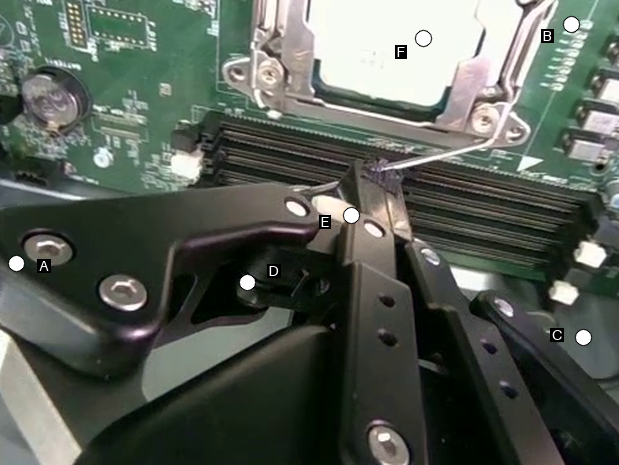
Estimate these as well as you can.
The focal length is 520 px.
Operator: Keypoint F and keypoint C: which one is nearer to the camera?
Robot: keypoint F
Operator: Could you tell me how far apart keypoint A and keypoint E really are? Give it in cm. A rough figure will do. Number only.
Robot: 7
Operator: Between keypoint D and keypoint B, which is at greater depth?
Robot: keypoint B
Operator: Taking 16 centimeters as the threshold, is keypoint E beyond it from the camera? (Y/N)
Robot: N
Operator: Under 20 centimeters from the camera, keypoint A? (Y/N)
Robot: Y
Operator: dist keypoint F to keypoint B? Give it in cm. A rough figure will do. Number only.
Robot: 4
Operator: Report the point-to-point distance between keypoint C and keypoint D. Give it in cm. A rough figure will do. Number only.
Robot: 15
